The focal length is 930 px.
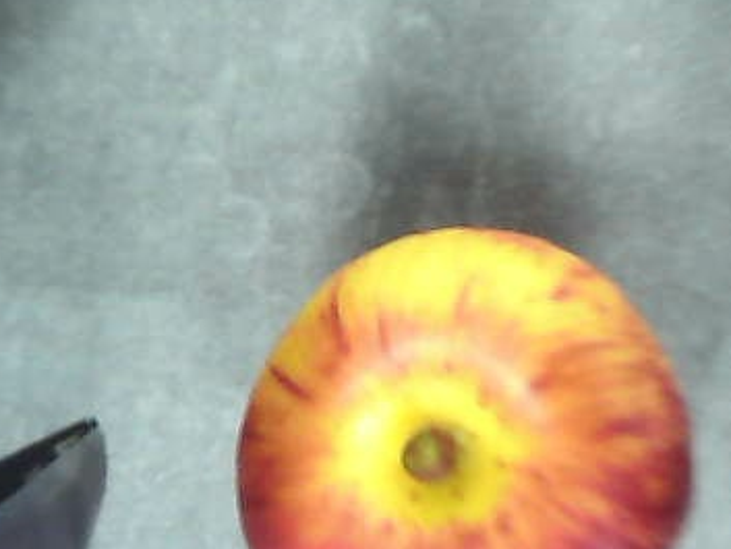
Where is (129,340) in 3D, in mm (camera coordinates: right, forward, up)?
(-51, 208, -14)

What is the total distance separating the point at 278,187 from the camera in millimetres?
206

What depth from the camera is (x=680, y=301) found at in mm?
188

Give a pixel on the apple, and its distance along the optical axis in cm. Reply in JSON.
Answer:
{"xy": [462, 456], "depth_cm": 13.2}

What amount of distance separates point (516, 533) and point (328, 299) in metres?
0.04

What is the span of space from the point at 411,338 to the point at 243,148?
89 mm

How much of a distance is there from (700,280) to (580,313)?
6.8 cm

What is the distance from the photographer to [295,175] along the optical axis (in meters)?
0.20

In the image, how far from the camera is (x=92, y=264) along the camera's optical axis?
0.21 metres

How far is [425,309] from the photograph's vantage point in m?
0.13

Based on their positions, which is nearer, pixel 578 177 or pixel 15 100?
pixel 578 177

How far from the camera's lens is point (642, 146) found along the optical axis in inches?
7.59

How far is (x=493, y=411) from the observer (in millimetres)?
130

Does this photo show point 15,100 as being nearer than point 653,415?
No

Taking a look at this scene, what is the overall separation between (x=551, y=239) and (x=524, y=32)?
0.151ft

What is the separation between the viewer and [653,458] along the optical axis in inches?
5.12

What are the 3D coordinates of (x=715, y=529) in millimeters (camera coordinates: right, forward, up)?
(70, 182, -51)
